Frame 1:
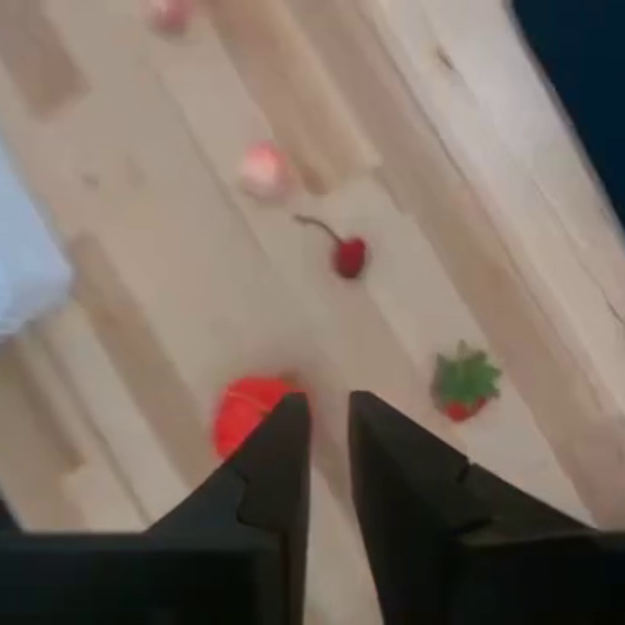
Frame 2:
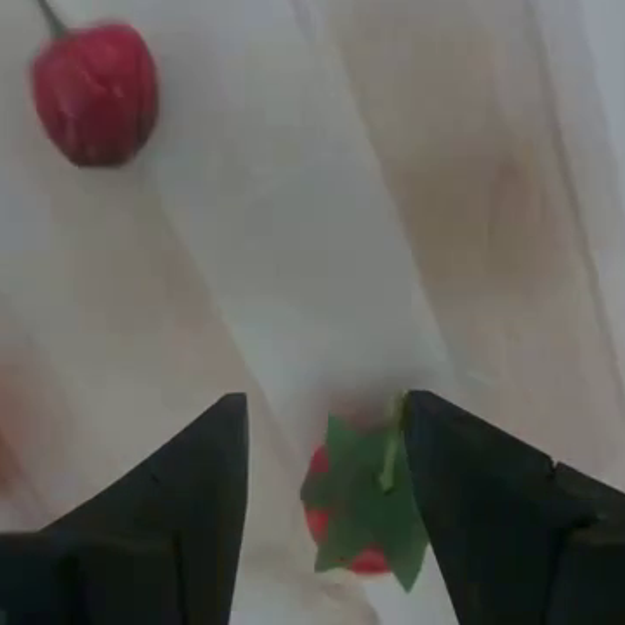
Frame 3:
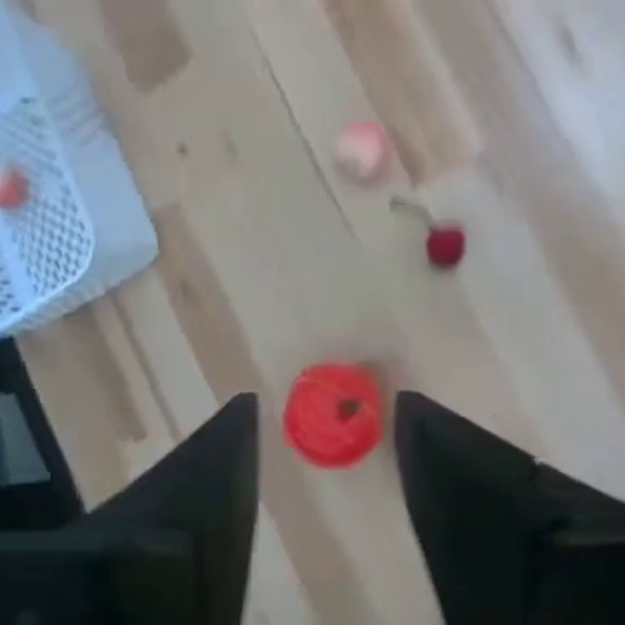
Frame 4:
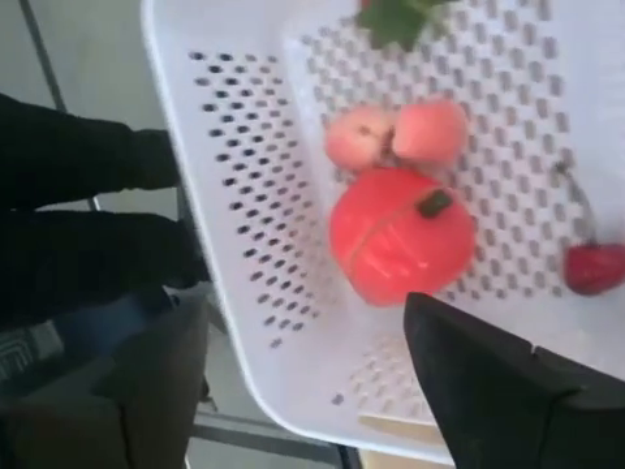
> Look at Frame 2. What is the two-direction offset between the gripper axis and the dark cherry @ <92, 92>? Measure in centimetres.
Approximately 4.1 cm to the left and 5.7 cm up.
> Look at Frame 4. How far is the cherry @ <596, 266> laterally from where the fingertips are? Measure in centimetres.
About 12.0 cm to the right.
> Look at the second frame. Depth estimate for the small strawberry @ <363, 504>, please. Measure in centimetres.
Estimated at 11.8 cm.
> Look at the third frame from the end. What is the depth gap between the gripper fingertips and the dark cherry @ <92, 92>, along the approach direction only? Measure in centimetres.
I'd say 0.6 cm.
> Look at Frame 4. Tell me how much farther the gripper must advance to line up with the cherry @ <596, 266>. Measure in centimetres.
5.5 cm or so.
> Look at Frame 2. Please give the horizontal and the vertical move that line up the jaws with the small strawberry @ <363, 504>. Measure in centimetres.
Move 0.8 cm to the right and 2.3 cm down to align with the small strawberry @ <363, 504>.
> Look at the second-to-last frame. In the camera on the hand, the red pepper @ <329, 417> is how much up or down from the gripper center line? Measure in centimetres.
That's 10.4 cm down, gripper frame.
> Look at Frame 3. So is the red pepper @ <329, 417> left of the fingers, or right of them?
My answer: right.
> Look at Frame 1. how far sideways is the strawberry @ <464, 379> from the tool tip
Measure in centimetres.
It's 10.1 cm to the right.
